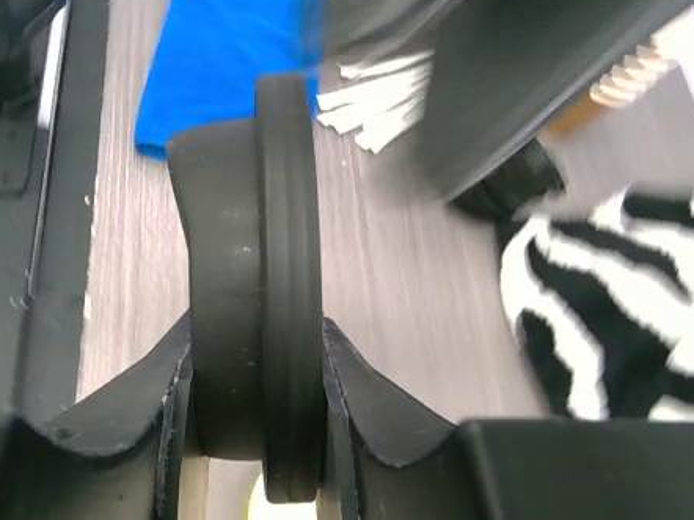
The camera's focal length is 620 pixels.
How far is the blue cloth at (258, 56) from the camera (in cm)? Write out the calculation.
Real size ≈ 14.5 cm
Opposite edges: (164, 28), (316, 73)
Apparent size = √((316 − 164)² + (73 − 28)²) = 159 px
Depth = focal length × real size / apparent size = 620 × 14.5 / 159 = 56.5 cm
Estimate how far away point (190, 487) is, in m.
0.105
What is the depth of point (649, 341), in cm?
46.1
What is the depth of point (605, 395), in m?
0.478
